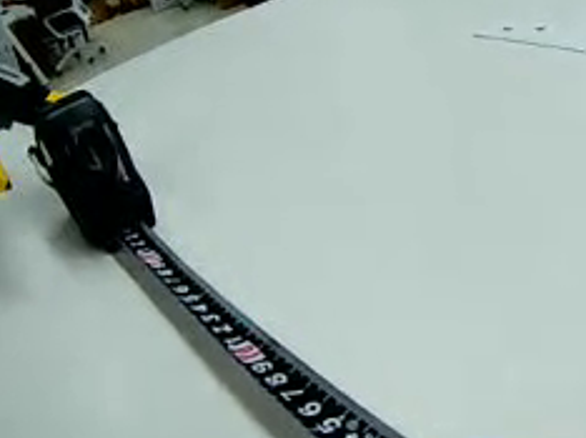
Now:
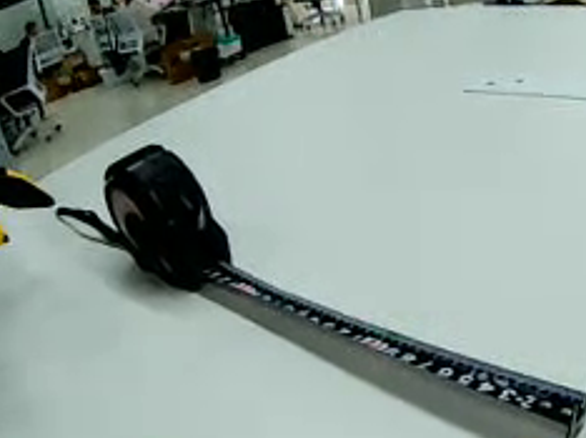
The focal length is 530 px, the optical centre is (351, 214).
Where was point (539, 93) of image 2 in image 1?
[560, 48]
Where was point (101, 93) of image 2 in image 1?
[148, 16]
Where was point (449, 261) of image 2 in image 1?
[385, 253]
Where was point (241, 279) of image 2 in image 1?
[153, 245]
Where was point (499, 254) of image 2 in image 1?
[449, 250]
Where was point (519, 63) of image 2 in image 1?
[548, 12]
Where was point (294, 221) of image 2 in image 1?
[238, 181]
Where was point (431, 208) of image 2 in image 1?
[390, 180]
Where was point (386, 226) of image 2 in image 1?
[332, 197]
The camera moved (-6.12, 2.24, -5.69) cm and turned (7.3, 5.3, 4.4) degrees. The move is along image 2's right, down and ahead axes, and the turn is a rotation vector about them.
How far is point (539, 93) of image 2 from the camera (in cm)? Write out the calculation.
In image 1: (560, 48)
Lens distortion: too large to triangulate
Depth by eye: about 53.0 cm
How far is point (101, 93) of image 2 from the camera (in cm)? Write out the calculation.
In image 1: (148, 16)
Lens distortion: too large to triangulate
Depth by eye: about 486.2 cm
